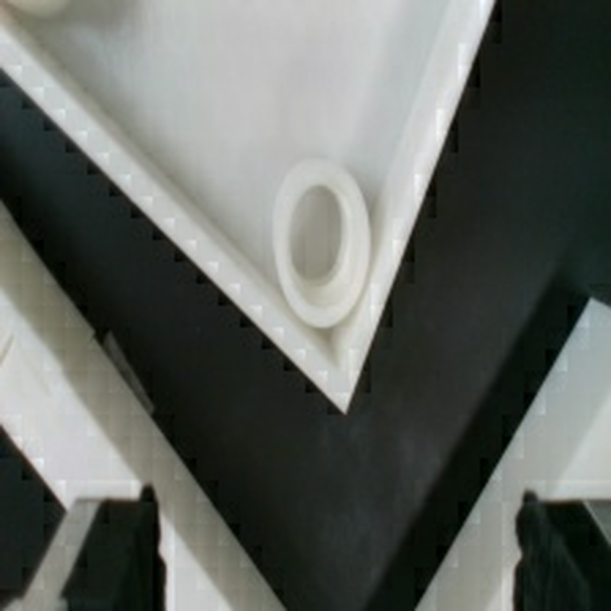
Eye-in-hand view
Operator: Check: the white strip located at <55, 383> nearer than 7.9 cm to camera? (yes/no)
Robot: No
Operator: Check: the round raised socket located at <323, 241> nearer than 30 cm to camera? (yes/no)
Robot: Yes
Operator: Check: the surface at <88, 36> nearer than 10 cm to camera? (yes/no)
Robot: No
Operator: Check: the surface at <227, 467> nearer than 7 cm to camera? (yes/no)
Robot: No
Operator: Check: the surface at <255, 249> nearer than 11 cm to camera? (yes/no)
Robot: No
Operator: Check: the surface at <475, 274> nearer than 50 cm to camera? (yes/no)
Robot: Yes
